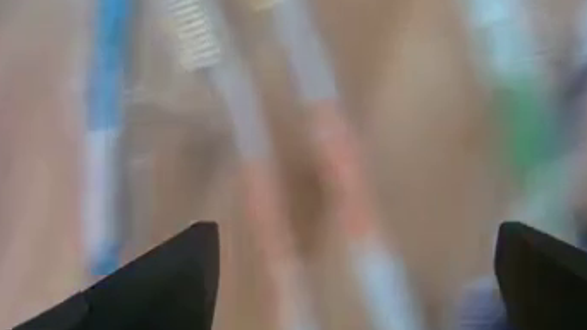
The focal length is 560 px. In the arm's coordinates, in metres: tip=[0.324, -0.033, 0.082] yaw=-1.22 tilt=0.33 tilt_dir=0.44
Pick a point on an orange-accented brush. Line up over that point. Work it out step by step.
Orange-accented brush: at (340, 158)
Going straight down, the gripper lands at: (354, 197)
Gap right in the image ≈ -0.006 m
Gap up in the image ≈ 0.014 m
Image right, in the arm's axes = (cos(yaw), sin(yaw)) = (cos(-1.22), sin(-1.22)) = (0.344, -0.939)
Image up, in the arm's axes = (-sin(yaw), cos(yaw)) = (0.939, 0.344)
Move = gap right * image right + gap up * image up = -0.006 * (0.344, -0.939) + 0.014 * (0.939, 0.344) = (0.011, 0.010) m
Goal = tip + move = (0.324, -0.033) + (0.011, 0.010) = (0.335, -0.023) m
Length of the move = sqrt(0.011^2 + 0.010^2) = 0.015 m
Lined up before the move (within 0.02 m)? 0.015 < 0.02, so yes
